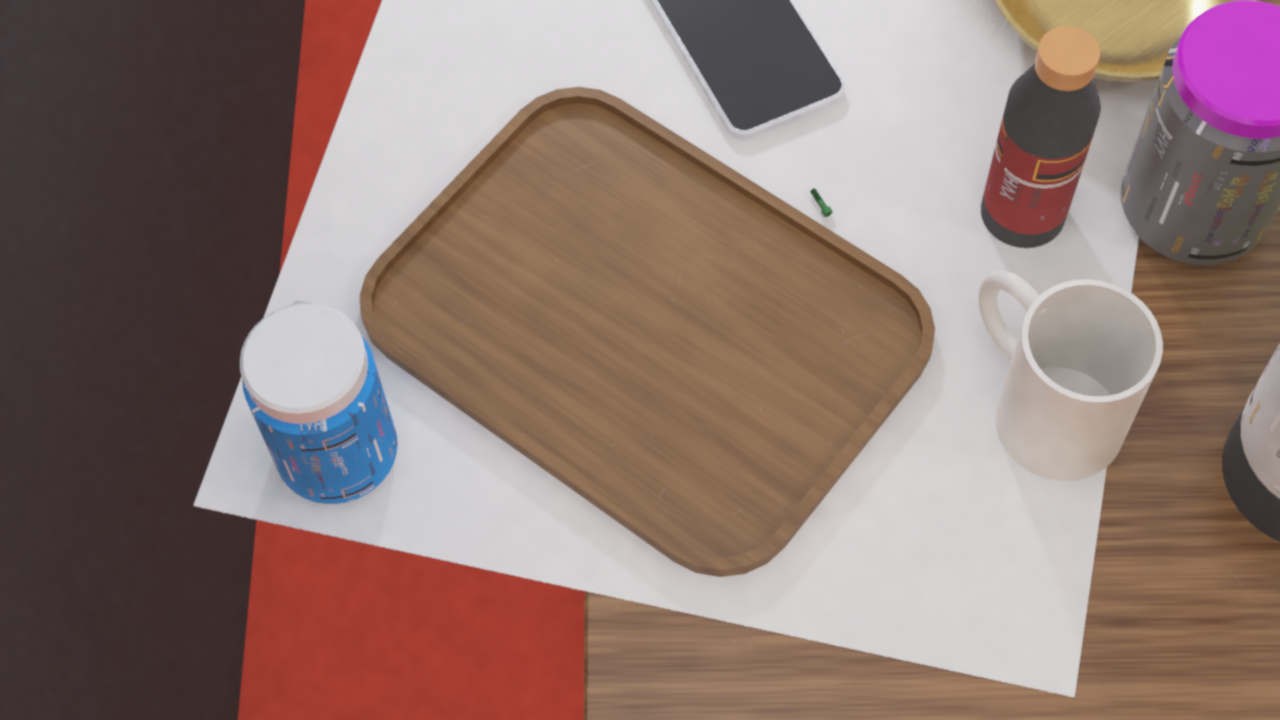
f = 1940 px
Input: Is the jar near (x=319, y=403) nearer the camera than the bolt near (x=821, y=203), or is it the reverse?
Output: Pretty sure it's the jar.
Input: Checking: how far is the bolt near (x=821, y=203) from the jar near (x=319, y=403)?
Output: Close to 32.4cm.
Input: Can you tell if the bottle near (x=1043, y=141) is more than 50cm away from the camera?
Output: Yes
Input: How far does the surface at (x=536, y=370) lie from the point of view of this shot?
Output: It's 104.7cm away.
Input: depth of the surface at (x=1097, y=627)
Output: Depth: 97.6cm.
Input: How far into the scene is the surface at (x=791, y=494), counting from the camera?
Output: The surface at (x=791, y=494) sits about 101.0cm away.
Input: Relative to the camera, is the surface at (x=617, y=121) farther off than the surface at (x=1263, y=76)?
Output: Yes
